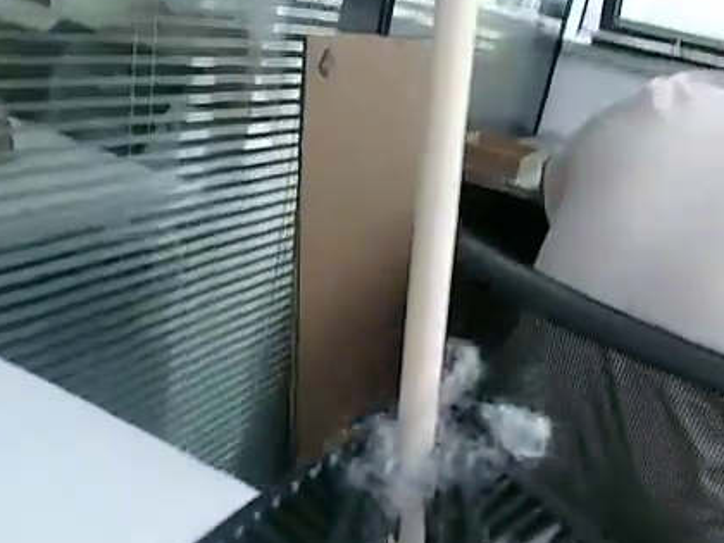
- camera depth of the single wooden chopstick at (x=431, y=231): 120 millimeters
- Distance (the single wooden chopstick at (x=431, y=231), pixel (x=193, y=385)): 1096 millimeters
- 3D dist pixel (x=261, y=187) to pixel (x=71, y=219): 294 millimeters
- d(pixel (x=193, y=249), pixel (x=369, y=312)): 385 millimeters
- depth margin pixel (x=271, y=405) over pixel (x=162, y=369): 202 millimeters
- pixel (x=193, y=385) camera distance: 1171 millimeters
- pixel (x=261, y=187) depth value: 1174 millimeters
